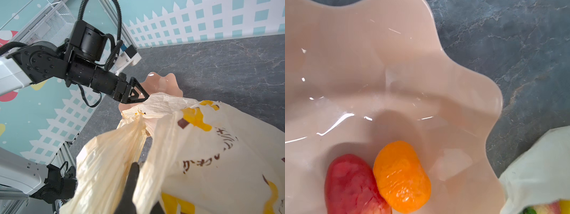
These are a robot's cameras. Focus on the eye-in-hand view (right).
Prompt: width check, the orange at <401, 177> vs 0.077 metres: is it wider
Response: no

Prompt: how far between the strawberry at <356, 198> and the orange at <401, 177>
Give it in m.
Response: 0.040 metres

